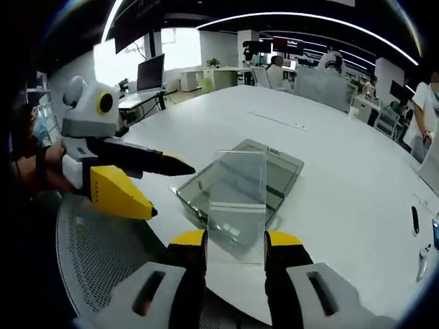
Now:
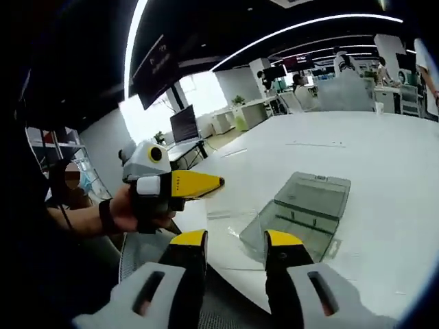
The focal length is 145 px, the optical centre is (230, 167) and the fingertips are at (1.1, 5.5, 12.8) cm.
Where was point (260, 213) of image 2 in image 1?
[202, 172]
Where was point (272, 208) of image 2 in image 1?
[217, 170]
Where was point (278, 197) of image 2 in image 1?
[225, 159]
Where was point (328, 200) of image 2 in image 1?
[276, 175]
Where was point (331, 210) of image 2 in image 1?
[277, 186]
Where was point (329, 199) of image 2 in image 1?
[277, 174]
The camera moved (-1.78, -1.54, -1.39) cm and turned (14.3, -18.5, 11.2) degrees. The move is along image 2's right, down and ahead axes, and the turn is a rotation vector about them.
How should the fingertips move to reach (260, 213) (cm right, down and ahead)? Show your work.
Same point in image 1: (202, 172)
Lens distortion: small
With the camera's turn undone = (202, 172) rotated by (-14.3, 18.5, -11.2) degrees = (254, 210)
Parallax in x = 254 - 260 = -6 px, too small to triangulate
Depth ≈ 29.7 cm
Right of the camera ≈ 6.4 cm
Down from the camera ≈ 10.0 cm
From the fingertips = (right, down, depth) - fingertips = (6.4, 10.0, 29.7) - (1.1, 5.5, 12.8) = (5.3, 4.5, 16.9) cm
Is that point where the fingertips would close? no
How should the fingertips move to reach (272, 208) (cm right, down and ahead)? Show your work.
Same point in image 1: (217, 170)
Lens distortion: small
With the camera's turn undone = (217, 170) rotated by (-14.3, 18.5, -11.2) degrees = (270, 206)
Parallax in x = 270 - 272 = -2 px, too small to triangulate
Depth ≈ 31.2 cm
Right of the camera ≈ 9.5 cm
Down from the camera ≈ 9.4 cm
From the fingertips = (right, down, depth) - fingertips = (9.5, 9.4, 31.2) - (1.1, 5.5, 12.8) = (8.4, 3.9, 18.4) cm
Is that point where the fingertips would close? no
